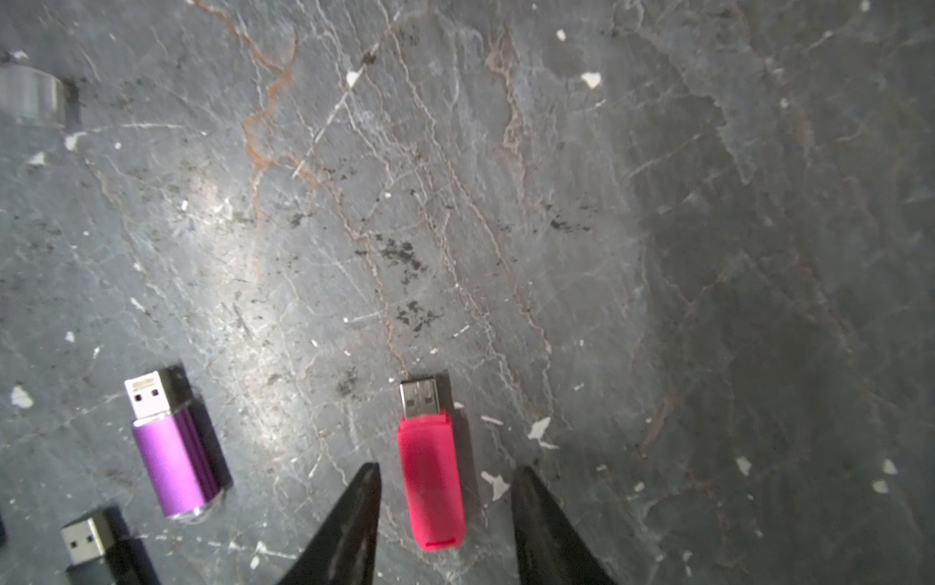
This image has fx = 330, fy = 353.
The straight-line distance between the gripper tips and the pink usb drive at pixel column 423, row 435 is 1.7 centimetres.
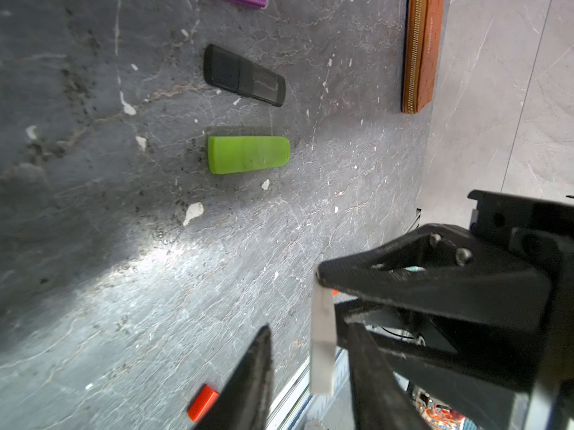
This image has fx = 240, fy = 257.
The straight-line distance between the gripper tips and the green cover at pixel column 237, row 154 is 9.3 centimetres.
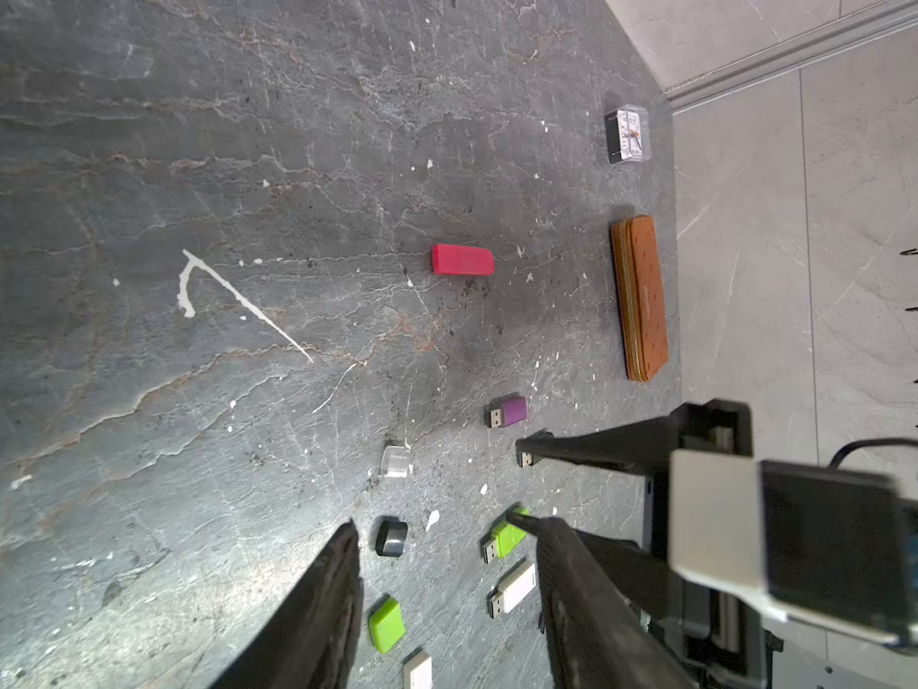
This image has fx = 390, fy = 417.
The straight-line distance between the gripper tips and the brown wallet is 44.6 centimetres.
